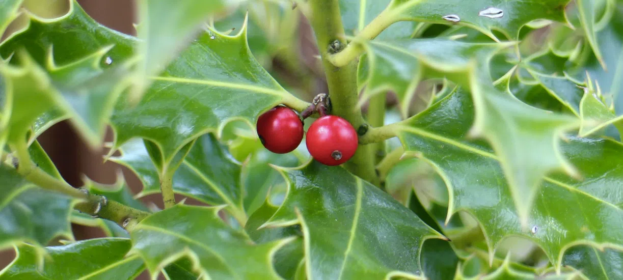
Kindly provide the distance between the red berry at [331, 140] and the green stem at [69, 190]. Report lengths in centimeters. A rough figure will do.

4cm.

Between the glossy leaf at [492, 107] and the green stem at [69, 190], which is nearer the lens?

The glossy leaf.

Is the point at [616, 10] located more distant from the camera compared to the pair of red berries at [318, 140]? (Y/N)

Y.

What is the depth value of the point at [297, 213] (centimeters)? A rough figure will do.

12cm.

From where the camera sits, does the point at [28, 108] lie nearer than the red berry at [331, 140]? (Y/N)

Y.

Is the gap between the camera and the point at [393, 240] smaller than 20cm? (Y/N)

Y.

